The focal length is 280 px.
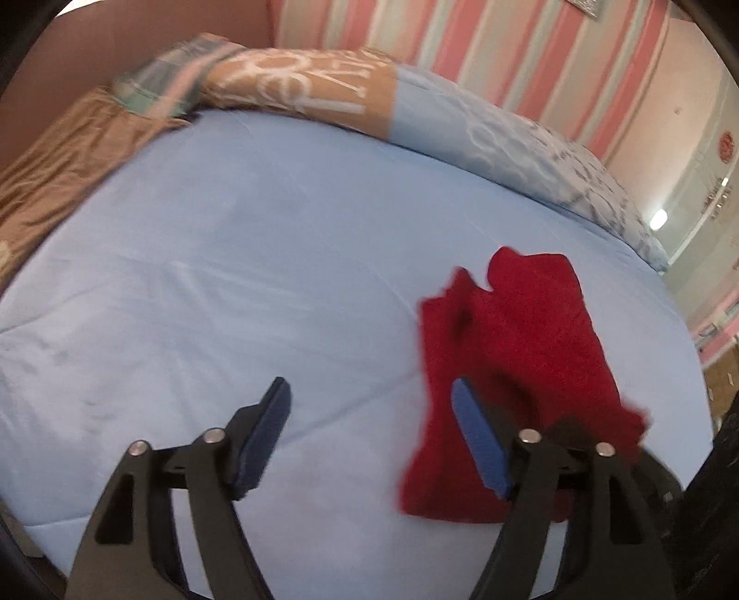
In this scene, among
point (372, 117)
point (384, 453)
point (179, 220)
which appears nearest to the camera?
point (384, 453)

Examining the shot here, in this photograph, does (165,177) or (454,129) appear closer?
(165,177)

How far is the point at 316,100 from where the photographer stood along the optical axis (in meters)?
0.552

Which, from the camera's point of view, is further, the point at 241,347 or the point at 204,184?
the point at 204,184

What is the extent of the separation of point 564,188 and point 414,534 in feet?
2.710

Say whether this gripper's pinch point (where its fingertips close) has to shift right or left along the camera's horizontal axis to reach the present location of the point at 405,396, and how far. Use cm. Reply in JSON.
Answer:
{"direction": "right", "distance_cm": 3.3}

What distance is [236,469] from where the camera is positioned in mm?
60

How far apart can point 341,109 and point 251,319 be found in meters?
0.568

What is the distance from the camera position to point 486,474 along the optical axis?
0.229 ft

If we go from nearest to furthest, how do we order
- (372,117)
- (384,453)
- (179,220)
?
(384,453) → (179,220) → (372,117)

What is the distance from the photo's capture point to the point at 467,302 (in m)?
0.305

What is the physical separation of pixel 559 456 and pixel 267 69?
857mm

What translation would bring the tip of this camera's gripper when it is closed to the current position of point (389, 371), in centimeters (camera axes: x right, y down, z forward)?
(1.8, 2.9, 13.2)

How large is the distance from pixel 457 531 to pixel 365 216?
403 mm

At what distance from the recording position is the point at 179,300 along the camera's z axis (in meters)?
0.246

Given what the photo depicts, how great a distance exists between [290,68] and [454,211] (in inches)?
22.09

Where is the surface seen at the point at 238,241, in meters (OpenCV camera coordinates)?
(-0.161, -0.075, 0.315)

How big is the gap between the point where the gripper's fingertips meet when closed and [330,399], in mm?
117

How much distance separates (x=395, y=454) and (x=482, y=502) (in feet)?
0.290

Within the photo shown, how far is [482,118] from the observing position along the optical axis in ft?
1.892

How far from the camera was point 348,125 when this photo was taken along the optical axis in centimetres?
59.9

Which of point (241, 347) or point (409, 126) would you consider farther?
point (409, 126)

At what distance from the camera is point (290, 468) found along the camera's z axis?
0.188m

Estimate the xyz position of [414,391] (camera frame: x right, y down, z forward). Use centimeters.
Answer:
(4.1, 8.3, 25.5)

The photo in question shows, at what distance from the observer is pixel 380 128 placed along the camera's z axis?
1.928 ft

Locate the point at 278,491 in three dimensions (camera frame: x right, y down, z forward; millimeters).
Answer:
(-70, 143, 174)

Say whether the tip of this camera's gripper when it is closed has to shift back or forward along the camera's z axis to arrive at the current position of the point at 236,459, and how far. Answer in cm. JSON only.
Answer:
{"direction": "back", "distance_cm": 6.8}
